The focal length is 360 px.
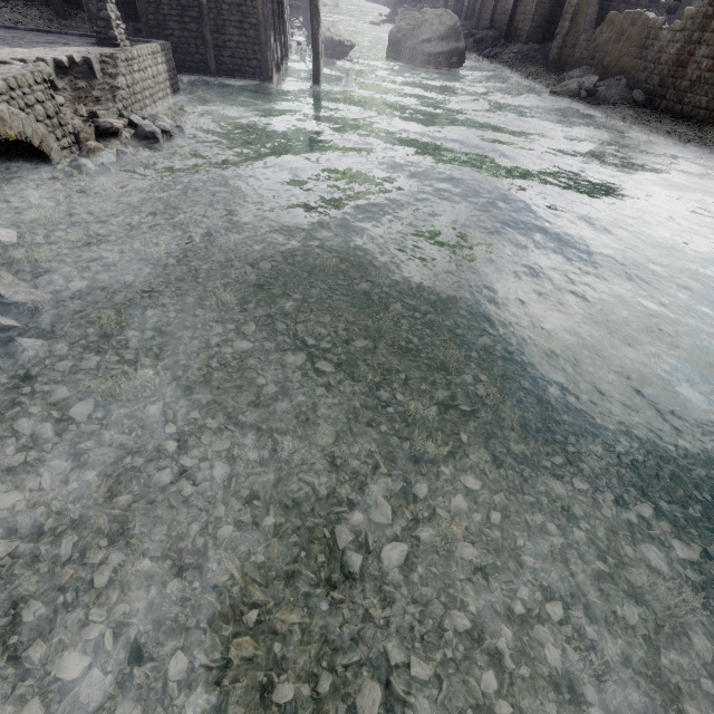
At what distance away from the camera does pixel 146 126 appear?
918cm

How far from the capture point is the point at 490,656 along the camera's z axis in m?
2.95

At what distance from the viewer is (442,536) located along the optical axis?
359 centimetres

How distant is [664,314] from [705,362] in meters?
1.34

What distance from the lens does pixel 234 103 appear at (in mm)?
14883

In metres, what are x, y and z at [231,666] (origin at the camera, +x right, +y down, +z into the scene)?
(-0.95, 2.35, 2.71)

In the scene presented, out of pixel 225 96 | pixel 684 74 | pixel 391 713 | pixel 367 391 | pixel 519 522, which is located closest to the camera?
pixel 391 713

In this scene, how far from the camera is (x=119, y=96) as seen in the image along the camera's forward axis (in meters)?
10.2

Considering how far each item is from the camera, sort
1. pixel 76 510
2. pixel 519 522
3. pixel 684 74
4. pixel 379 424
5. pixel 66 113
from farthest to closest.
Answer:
1. pixel 684 74
2. pixel 66 113
3. pixel 379 424
4. pixel 519 522
5. pixel 76 510

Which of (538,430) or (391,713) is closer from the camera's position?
(391,713)

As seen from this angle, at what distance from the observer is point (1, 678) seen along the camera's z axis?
2.49 m

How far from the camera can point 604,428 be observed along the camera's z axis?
15.8ft

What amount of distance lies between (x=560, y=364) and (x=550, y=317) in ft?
4.34

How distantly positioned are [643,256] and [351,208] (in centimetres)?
730

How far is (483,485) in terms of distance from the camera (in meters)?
4.04

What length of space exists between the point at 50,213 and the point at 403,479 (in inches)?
314

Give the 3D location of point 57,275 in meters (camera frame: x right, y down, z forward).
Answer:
(-4.56, -1.25, 5.44)

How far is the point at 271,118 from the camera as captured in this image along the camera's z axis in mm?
14008

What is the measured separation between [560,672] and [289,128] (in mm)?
15741

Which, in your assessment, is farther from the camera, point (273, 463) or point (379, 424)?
point (379, 424)

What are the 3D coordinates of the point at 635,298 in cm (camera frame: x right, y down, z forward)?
(574, -121, 736)

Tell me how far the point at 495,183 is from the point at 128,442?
12.5 m

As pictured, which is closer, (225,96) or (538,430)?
(538,430)
